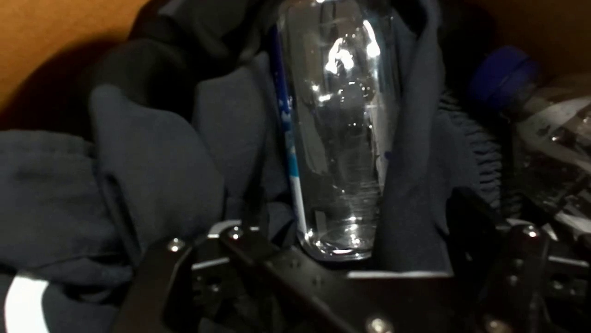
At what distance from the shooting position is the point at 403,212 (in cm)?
15.3

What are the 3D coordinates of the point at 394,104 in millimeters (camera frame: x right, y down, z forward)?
(47, -30, 163)

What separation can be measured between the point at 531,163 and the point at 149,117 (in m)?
0.165

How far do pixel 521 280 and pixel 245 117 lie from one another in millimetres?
112

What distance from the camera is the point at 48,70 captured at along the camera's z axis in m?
0.155

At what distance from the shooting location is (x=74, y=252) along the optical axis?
0.104 m

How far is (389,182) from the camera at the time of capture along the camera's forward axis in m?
0.155

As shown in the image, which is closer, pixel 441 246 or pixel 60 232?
pixel 60 232

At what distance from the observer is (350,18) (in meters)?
0.165

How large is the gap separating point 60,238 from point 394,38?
0.523 ft

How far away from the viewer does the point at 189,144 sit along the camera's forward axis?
0.416 ft

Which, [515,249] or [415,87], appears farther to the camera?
[415,87]

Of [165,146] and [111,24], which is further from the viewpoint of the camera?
[111,24]

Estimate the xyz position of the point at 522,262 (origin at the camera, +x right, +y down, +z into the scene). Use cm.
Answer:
(6.2, 2.6, 9.4)

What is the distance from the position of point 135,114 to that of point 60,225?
4.5 centimetres

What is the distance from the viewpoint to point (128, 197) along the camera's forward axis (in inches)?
4.43

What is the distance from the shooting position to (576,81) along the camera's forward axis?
0.484 ft
